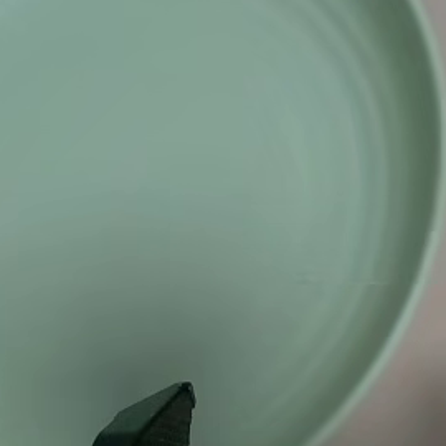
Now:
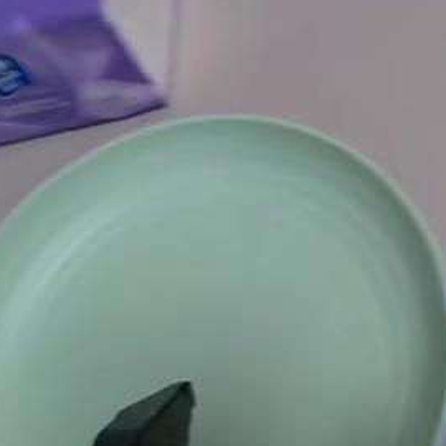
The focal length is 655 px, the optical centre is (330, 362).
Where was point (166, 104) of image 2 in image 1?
out of view
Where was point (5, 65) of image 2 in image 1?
out of view
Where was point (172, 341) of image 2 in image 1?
out of view
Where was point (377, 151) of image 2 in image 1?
out of view
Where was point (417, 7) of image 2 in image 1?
out of view
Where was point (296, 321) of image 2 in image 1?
out of view
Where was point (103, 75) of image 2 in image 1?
out of view
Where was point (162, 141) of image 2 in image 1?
out of view
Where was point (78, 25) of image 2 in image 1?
out of view
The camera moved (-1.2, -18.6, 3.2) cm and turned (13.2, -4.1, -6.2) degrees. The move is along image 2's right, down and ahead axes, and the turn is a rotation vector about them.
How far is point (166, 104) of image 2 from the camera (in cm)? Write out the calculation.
Same point in image 1: out of view, so can't triangulate
Estimated depth ≈ 31.2 cm
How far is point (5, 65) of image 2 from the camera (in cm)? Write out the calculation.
Same point in image 1: out of view, so can't triangulate
Estimated depth ≈ 28.5 cm
